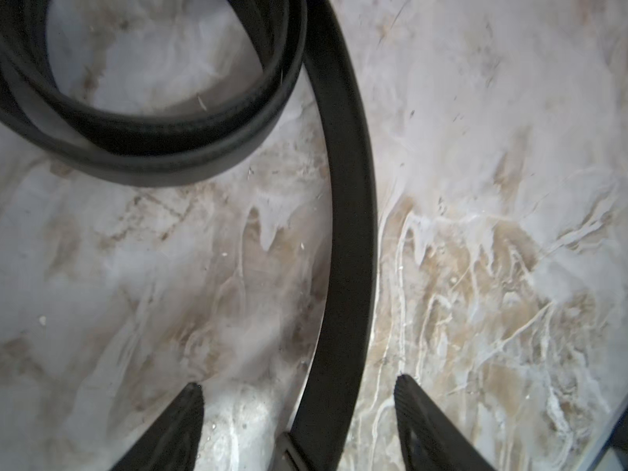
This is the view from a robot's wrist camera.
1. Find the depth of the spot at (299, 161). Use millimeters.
Around 141 millimeters
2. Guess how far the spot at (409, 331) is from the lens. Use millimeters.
Around 158 millimeters
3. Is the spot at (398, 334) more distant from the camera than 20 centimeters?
No
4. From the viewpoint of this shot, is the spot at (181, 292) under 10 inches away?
Yes
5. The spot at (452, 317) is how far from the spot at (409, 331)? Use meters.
Around 0.033 meters
